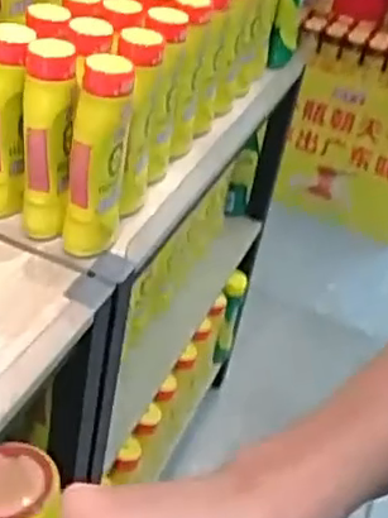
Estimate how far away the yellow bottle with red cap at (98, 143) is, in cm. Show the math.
Edges: (107, 53), (85, 259)
Actual size ~ 22.1 cm
Size in the image = sqrt((107 - 85)**2 + (259 - 53)**2) = 207 px
Focal length ~ 750 px
Distance from the camera = focal length * actual size / size in the image = 750 * 22.1 / 207 = 80.1 cm
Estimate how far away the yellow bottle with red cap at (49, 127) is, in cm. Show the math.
Edges: (50, 38), (48, 240)
Actual size ~ 22.1 cm
Size in the image = sqrt((50 - 48)**2 + (240 - 38)**2) = 202 px
Distance from the camera = focal length * actual size / size in the image = 750 * 22.1 / 202 = 82.1 cm
